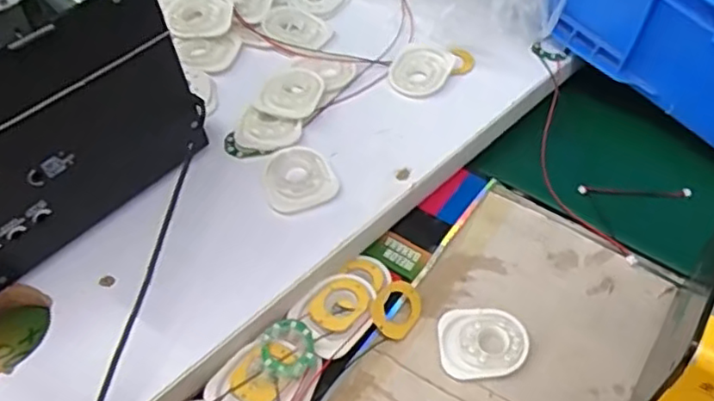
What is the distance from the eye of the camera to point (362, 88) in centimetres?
52.1

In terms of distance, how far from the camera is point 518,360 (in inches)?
15.73

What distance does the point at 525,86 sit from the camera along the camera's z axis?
0.521m

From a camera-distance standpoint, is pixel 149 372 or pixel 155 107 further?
pixel 155 107

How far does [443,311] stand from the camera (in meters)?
0.428

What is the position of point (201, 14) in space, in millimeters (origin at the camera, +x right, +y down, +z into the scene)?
(-132, -160, 575)

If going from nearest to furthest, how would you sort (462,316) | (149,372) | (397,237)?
(149,372) → (462,316) → (397,237)

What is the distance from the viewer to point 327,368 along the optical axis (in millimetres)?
402

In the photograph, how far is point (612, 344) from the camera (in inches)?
15.76

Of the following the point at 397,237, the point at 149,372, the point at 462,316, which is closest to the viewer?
the point at 149,372

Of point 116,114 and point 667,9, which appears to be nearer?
point 116,114

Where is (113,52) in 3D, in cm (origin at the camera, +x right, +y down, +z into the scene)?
(-13.9, -8.5, 39.0)

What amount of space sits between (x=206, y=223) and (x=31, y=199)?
0.104m

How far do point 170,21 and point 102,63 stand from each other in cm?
19.6

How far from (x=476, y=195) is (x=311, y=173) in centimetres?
12.7

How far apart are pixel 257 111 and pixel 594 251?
0.274 m

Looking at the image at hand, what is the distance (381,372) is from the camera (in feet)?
1.330

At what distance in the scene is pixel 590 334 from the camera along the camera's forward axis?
40.8cm

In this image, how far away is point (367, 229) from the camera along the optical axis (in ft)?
1.461

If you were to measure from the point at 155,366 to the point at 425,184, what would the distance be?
220mm

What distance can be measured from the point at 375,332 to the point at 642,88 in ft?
0.976

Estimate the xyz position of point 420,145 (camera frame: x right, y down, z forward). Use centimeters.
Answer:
(5.0, -4.1, 48.3)
